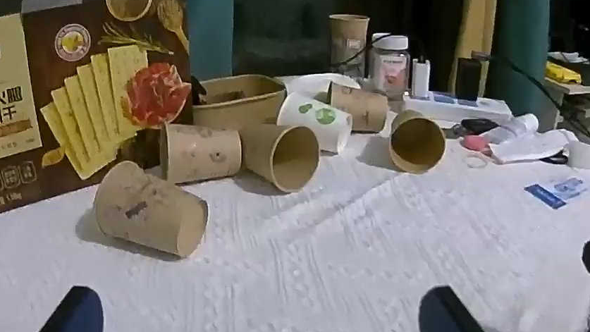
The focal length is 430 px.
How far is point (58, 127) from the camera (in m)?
0.448
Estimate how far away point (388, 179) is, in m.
0.501
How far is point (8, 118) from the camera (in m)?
0.408
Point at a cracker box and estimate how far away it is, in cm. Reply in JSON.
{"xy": [43, 77], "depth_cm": 41.6}
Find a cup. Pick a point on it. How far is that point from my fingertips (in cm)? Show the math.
Where the fingertips would meet: pixel (257, 285), depth ≈ 13.1 cm
Cup: pixel (137, 207), depth ≈ 35.8 cm
Forward = object depth − fingertip depth = 35.8 − 13.1 = 22.7 cm
Right of the fingertips ≈ -10.3 cm
Down from the fingertips ≈ -0.5 cm
Total distance = √(forward² + right² + down²) = √(22.7² + (-10.3)² + (-0.5)²) = 24.9 cm
